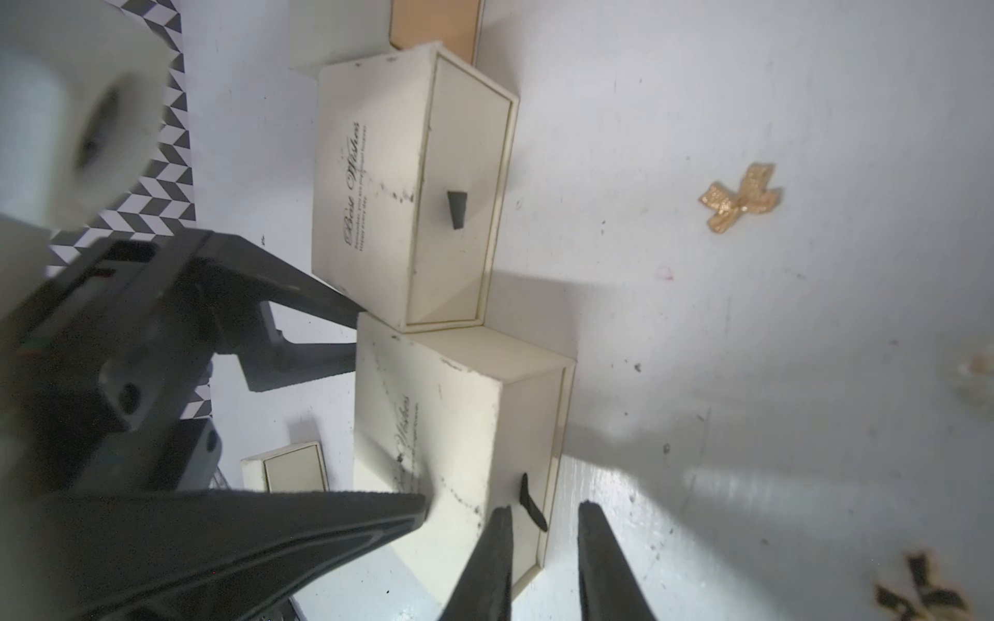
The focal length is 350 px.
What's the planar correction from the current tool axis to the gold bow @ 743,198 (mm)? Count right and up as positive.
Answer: (50, 75)
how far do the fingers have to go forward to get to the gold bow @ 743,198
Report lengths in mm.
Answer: 24
